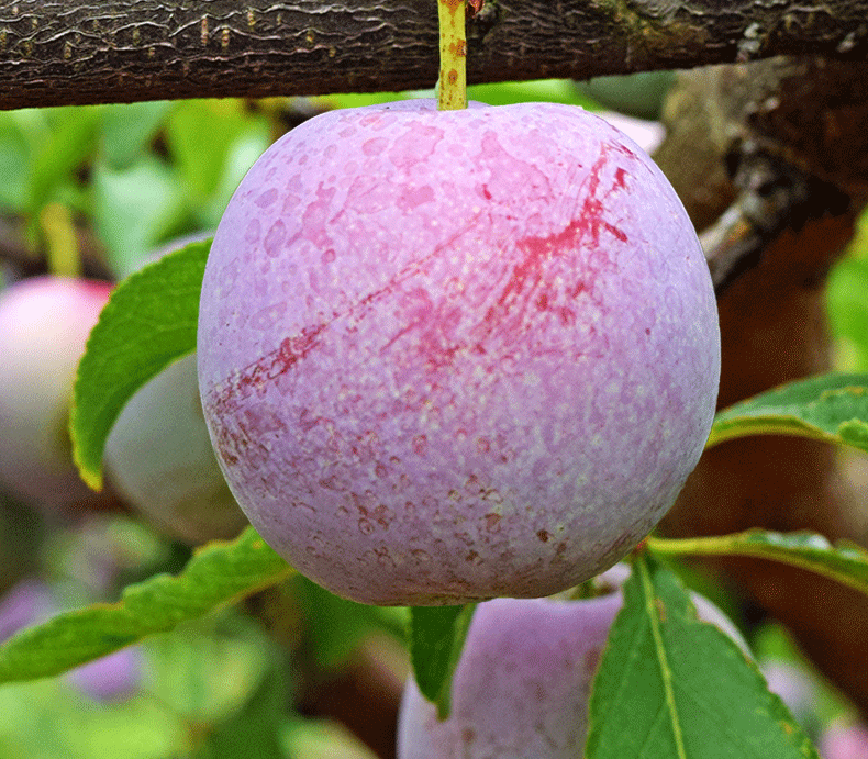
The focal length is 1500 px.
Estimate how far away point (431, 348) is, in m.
0.142
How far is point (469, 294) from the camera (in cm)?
14.3
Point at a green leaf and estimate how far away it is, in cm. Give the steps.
Location: (133, 346)
Opposite edges: (74, 456), (195, 243)
Span in pixels = √((195 - 74)² + (456 - 243)²) = 245 px
Physical span ≈ 3.2 cm
Distance = focal length · physical span / span in pixels = 1500 · 3.2 / 245 = 19.6 cm
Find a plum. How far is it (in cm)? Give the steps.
Location: (456, 350)
Opposite edges: (201, 386), (715, 311)
Span in pixels = √((715 - 201)² + (386 - 311)²) = 519 px
Physical span ≈ 5.1 cm
Distance = focal length · physical span / span in pixels = 1500 · 5.1 / 519 = 14.7 cm
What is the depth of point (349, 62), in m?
0.169
